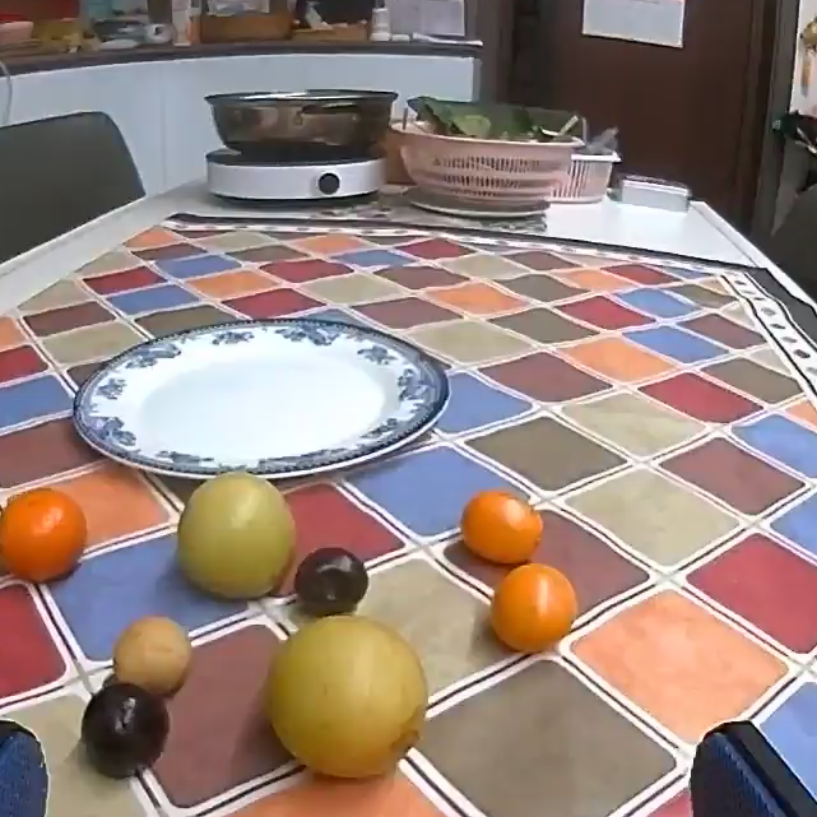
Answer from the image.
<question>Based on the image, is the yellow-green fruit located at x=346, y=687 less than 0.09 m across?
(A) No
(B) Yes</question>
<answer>B</answer>
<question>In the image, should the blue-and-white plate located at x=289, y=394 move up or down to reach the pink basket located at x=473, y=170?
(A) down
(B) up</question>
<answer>B</answer>
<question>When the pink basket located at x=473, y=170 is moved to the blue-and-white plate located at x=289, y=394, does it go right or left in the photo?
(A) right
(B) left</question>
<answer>B</answer>
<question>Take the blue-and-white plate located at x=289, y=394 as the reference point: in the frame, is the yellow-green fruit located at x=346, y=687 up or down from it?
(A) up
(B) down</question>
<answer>B</answer>
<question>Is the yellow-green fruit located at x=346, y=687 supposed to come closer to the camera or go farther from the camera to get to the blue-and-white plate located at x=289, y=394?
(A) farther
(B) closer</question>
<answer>A</answer>
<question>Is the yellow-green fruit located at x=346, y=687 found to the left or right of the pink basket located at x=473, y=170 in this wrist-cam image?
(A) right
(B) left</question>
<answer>B</answer>
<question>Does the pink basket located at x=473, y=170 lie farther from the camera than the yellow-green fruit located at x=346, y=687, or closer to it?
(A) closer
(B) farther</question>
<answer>B</answer>
